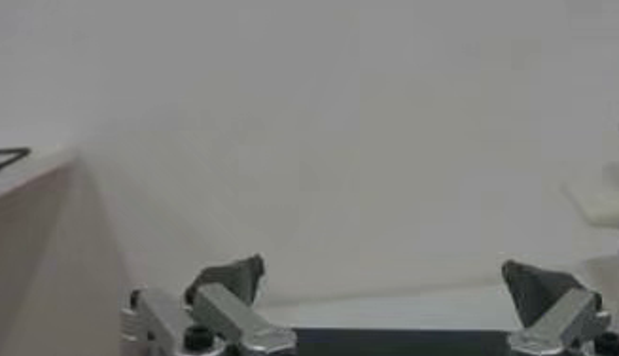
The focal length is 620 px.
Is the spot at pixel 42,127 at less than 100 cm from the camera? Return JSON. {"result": true}
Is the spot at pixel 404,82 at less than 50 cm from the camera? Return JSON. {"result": false}
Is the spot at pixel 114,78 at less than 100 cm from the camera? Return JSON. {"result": true}
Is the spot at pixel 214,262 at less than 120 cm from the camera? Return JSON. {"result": true}
